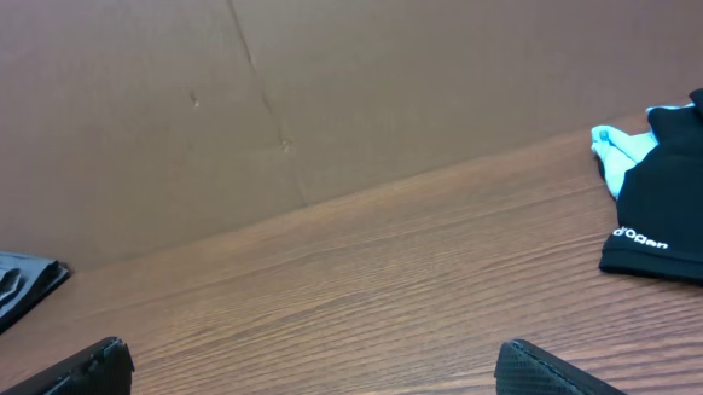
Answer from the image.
In this wrist-cam shot, is the black fabric near <652, 248> on the left or the right side of the fingers?
Right.

Project the fingertip-to-small white logo near <626, 231> vector onto the approach axis: how long is it?
Approximately 21.1 cm.

Does the end effector have to travel left to line up with the small white logo near <626, 231>? Write 1 for yes and 0 for no.
0

Depth of the black fabric near <652, 248> from the viewer?
Approximately 29.9 cm.

